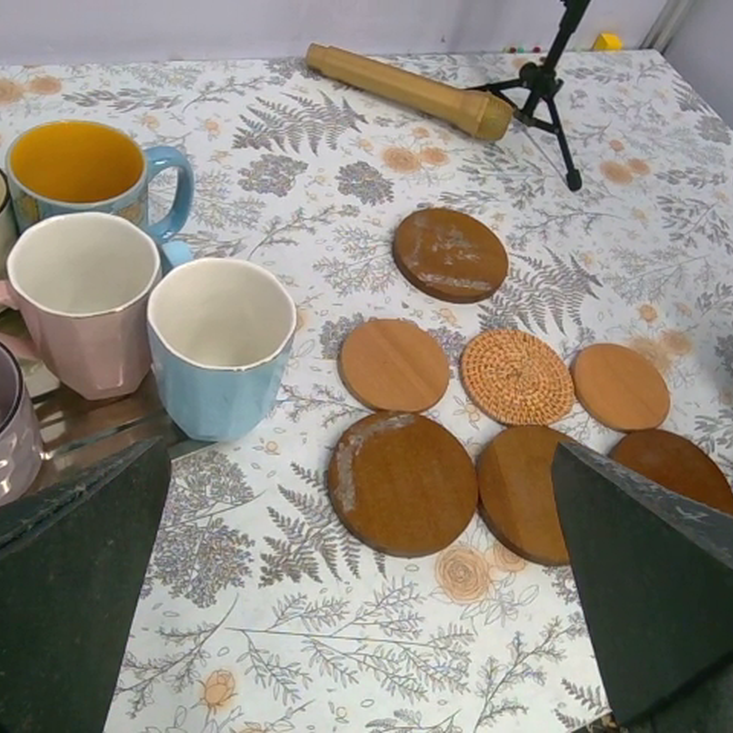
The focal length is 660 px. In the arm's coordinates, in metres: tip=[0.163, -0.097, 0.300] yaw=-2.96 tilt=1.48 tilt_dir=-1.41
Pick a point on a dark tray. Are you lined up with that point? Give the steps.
Dark tray: at (90, 419)
Going straight down, the gripper lands at: (256, 680)
Offset right in the image ≈ -0.130 m
Offset up in the image ≈ 0.158 m
Image right, in the arm's axes = (cos(yaw), sin(yaw)) = (cos(-2.96), sin(-2.96)) = (-0.984, -0.181)
Image up, in the arm's axes = (-sin(yaw), cos(yaw)) = (0.181, -0.984)
Move = offset right × image right + offset up × image up = -0.130 × (-0.984, -0.181) + 0.158 × (0.181, -0.984) = (0.157, -0.132) m
New position = tip + move = (0.163, -0.097) + (0.157, -0.132) = (0.320, -0.229) m
Distance to move = √(0.157² + (-0.132)²) = 0.205 m
Lined up (within 0.02 m)? 0.205 ≥ 0.02, so no
